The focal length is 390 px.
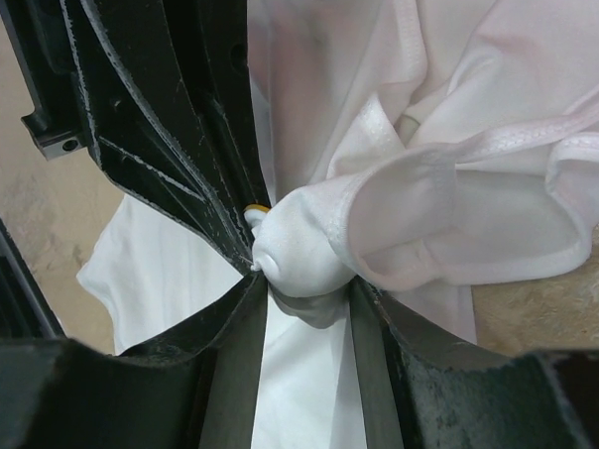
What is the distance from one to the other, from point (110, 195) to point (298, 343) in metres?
0.217

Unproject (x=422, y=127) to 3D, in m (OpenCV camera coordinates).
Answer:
(0.047, -0.037, 0.147)

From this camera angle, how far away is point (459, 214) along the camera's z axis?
139mm

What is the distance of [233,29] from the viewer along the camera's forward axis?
128mm

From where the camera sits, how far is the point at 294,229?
0.398 feet

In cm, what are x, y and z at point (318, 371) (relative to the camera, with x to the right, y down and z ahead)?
(0.9, 7.0, 18.6)

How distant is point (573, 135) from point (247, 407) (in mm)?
126

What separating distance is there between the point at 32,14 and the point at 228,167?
70 millimetres

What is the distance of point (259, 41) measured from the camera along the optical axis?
0.739 feet

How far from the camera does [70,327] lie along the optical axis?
1.143 feet

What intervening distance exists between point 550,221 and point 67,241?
381 mm

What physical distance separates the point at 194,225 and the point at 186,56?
0.213 ft

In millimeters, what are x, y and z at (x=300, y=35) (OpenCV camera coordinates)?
(1, -101, 209)

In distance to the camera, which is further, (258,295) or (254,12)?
(254,12)

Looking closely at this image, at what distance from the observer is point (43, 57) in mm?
131

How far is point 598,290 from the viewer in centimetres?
12.5

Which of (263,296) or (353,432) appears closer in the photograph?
(263,296)

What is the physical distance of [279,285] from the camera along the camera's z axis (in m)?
0.127

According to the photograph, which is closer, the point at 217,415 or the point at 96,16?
the point at 217,415

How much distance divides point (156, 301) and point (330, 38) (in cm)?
19.8

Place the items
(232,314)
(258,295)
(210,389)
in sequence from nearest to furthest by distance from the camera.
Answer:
1. (210,389)
2. (232,314)
3. (258,295)

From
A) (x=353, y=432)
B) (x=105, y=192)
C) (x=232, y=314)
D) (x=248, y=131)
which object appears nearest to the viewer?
(x=232, y=314)

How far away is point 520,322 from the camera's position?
0.138m
